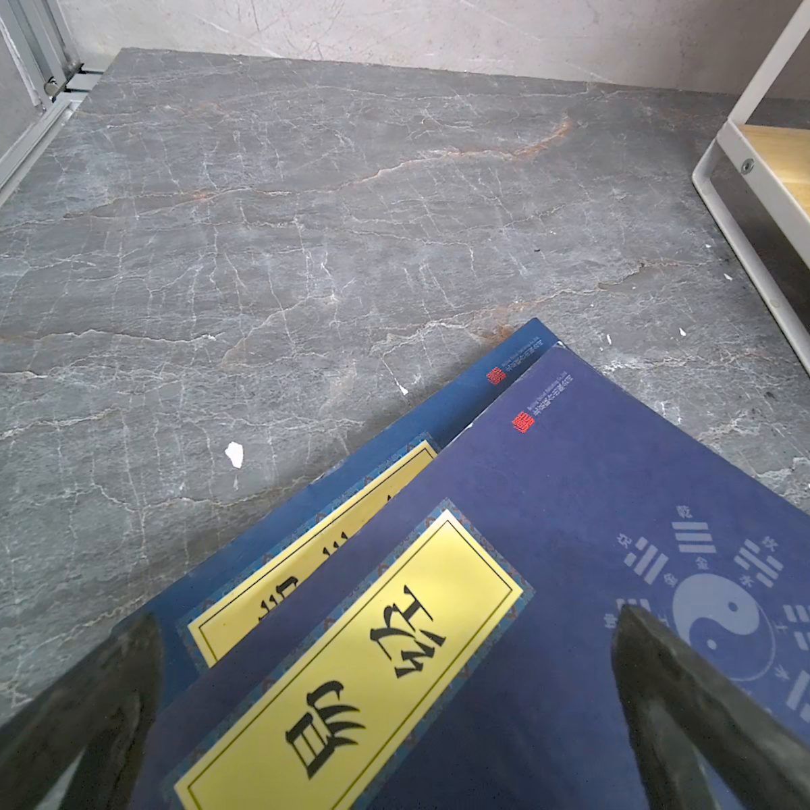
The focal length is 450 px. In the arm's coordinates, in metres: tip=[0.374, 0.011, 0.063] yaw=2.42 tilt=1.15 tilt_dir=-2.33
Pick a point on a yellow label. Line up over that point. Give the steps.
Yellow label: pixel (318, 735)
Spot straight below the gripper: (380, 671)
Offset right in the picture ≈ -0.015 m
Offset up in the picture ≈ -0.013 m
Picture right, in the arm's axes = (cos(yaw), sin(yaw)) = (cos(2.42), sin(2.42)) = (-0.751, 0.661)
Picture up, in the arm's axes = (-sin(yaw), cos(yaw)) = (-0.661, -0.751)
Move = offset right × picture right + offset up × picture up = -0.015 × (-0.751, 0.661) + (-0.013) × (-0.661, -0.751) = (0.020, 0.000) m
New position = tip + move = (0.374, 0.011) + (0.020, 0.000) = (0.394, 0.011) m
Distance to move = √(0.020² + 0.000²) = 0.02000 m
Already lined up (within 0.02 m)? 0.02000 ≥ 0.02, so no
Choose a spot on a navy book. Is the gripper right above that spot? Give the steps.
Navy book: pixel (418, 684)
Spot straight below the gripper: (380, 671)
Offset right in the picture ≈ 0.010 m
Offset up in the picture ≈ -0.003 m
Picture right, in the arm's axes = (cos(yaw), sin(yaw)) = (cos(2.42), sin(2.42)) = (-0.751, 0.661)
Picture up, in the arm's axes = (-sin(yaw), cos(yaw)) = (-0.661, -0.751)
Move = offset right × picture right + offset up × picture up = 0.010 × (-0.751, 0.661) + (-0.003) × (-0.661, -0.751) = (-0.006, 0.009) m
New position = tip + move = (0.374, 0.011) + (-0.006, 0.009) = (0.368, 0.020) m
Distance to move = √((-0.006)² + 0.009²) = 0.011 m
Lined up (within 0.02 m)? 0.011 < 0.02, so yes
